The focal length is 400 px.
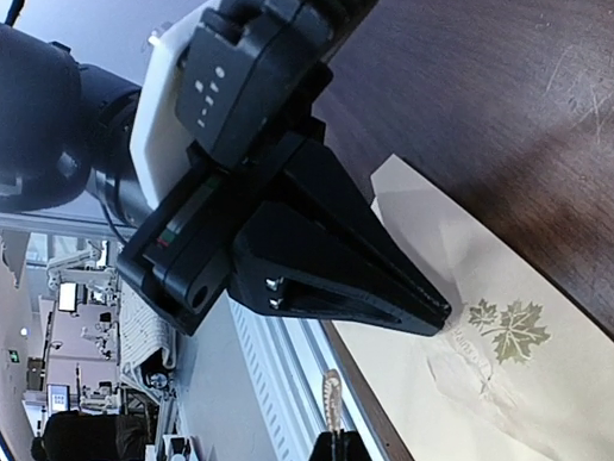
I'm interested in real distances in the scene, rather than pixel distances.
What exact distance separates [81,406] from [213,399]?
3.18m

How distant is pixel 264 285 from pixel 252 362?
0.24 metres

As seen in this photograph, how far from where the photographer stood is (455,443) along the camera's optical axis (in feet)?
0.50

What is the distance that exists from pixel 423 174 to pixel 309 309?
3.50 inches

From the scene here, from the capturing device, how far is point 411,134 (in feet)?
0.67

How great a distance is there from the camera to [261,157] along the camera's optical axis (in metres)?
0.14

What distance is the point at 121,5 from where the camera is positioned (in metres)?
0.50

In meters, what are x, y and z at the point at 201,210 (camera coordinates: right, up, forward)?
(-0.033, 0.006, 0.122)

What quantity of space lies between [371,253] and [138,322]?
657 mm

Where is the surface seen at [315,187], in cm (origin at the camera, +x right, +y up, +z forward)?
(0.3, 1.4, 13.2)

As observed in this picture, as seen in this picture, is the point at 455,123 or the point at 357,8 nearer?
the point at 357,8

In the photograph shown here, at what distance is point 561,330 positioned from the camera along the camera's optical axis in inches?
4.69

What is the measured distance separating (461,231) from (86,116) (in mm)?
166

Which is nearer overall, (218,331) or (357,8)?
(357,8)

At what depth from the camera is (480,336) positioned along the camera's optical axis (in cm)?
15.1

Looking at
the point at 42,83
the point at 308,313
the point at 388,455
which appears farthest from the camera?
the point at 388,455

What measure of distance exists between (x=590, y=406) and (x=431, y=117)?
5.92 inches

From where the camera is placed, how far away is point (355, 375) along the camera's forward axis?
22.7cm

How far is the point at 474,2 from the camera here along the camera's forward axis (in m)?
0.17

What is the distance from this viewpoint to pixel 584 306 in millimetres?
112

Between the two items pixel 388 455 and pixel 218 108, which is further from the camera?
pixel 388 455

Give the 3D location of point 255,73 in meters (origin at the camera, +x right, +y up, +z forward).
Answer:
(-0.009, 0.026, 0.064)

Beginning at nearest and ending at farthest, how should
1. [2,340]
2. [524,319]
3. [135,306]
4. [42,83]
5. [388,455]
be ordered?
[42,83]
[524,319]
[388,455]
[135,306]
[2,340]
